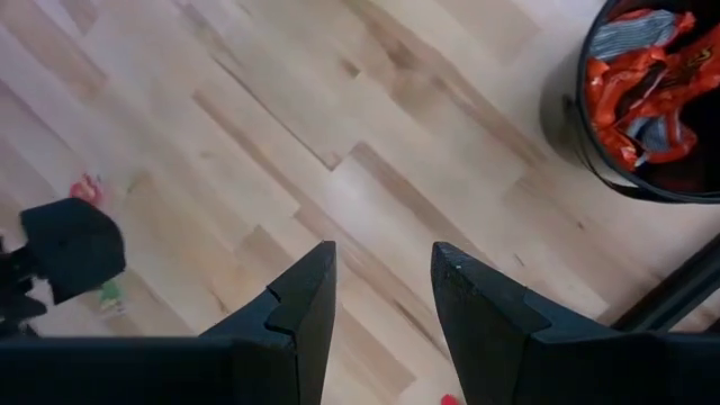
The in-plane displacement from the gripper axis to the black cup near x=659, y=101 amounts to 8.4 in to the right and 1.2 in up.
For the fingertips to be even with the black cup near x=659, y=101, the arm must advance 7.2 in.
